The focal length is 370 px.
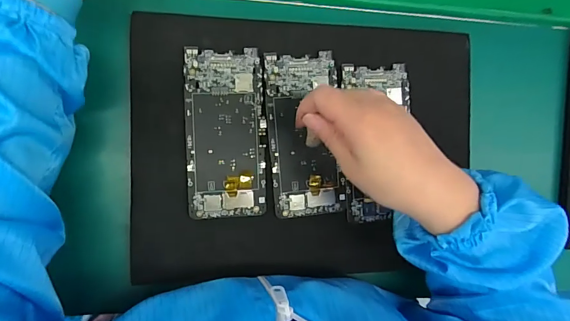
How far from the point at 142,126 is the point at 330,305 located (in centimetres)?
22.0

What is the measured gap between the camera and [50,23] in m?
0.227

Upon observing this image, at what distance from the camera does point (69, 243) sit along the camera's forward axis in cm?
32.2

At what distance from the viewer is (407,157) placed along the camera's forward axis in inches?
10.17

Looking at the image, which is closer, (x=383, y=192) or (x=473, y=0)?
(x=383, y=192)

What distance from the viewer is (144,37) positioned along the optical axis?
32.0 cm

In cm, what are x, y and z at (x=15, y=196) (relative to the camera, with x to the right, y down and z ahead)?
(-17.4, 2.3, 22.3)

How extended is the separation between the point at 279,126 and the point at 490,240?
192mm

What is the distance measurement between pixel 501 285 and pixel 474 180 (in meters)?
0.073

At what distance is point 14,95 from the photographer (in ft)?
0.728

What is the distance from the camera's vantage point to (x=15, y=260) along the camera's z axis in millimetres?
209

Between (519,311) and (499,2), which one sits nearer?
(519,311)

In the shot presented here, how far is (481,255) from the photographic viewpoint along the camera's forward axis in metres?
0.273

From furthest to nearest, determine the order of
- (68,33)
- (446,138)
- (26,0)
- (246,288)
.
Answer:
(446,138), (246,288), (68,33), (26,0)

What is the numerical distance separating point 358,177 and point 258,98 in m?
0.131

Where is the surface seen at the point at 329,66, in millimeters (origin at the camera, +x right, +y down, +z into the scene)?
(43, -92, 363)

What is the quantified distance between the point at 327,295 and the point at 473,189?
0.435 feet

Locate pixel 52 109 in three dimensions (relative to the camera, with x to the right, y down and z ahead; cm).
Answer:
(-16.8, -3.7, 25.1)

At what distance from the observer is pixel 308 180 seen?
0.358m

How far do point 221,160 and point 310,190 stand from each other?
9.1 cm

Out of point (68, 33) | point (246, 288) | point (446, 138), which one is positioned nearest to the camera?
point (68, 33)

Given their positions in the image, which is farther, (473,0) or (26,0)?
(473,0)

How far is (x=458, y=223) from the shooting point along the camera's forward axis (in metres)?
0.258
